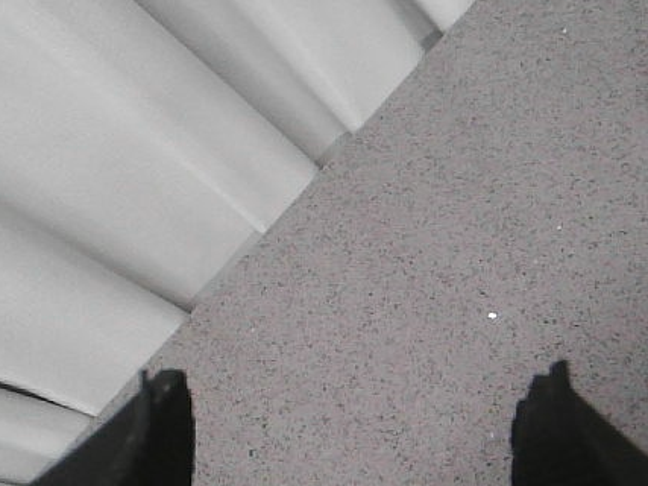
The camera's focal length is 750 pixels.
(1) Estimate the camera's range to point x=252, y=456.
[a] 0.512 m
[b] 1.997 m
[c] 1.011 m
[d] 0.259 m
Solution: [a]
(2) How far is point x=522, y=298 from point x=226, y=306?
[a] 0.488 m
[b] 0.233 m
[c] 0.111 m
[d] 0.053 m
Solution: [b]
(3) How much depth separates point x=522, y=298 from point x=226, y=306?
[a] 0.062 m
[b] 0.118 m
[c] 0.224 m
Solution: [b]
